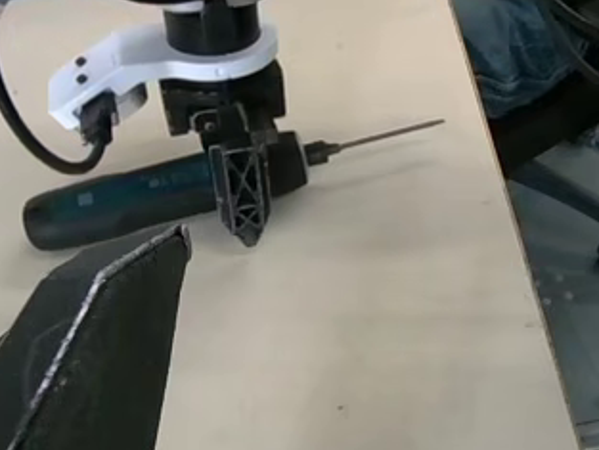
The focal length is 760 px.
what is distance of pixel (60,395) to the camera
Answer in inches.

2.7 in

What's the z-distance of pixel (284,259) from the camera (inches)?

17.3 in

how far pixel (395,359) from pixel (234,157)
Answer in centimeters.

13.5 cm

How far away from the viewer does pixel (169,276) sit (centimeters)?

9.7 cm

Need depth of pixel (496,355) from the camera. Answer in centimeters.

37.4 cm

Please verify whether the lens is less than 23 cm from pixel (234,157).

no

